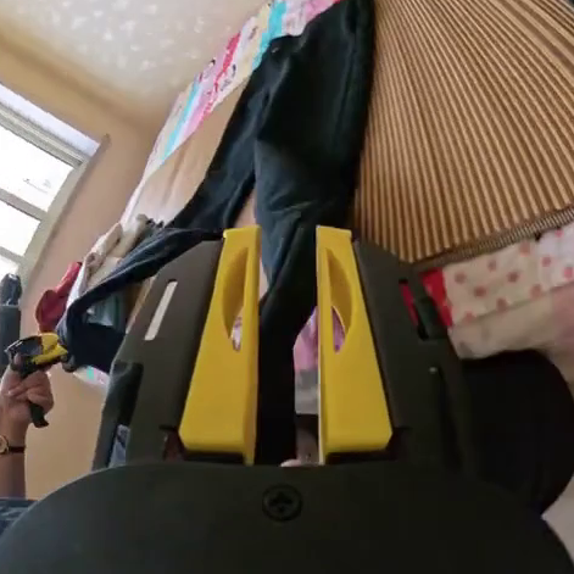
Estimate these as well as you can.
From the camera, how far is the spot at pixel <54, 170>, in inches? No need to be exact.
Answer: 74 inches.
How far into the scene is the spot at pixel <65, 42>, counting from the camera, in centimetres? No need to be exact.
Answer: 146 centimetres.
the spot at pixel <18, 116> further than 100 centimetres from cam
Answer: Yep.
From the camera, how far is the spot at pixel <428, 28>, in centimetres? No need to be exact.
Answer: 38 centimetres.
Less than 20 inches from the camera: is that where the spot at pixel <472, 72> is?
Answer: Yep.
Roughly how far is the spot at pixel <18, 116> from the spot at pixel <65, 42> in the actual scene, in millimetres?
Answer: 600 millimetres.
